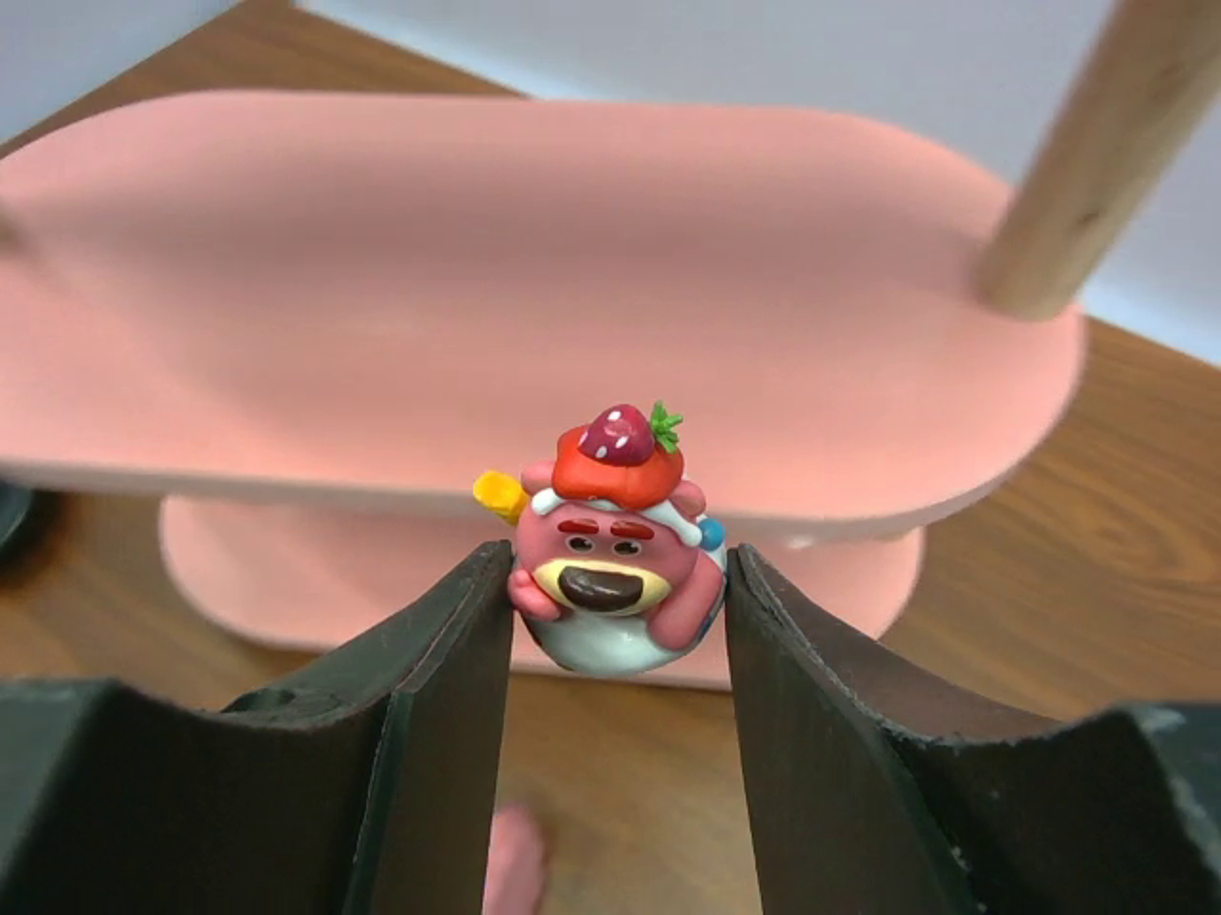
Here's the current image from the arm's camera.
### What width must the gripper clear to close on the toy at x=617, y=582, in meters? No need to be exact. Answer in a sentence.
The toy at x=617, y=582 has a width of 0.04 m.

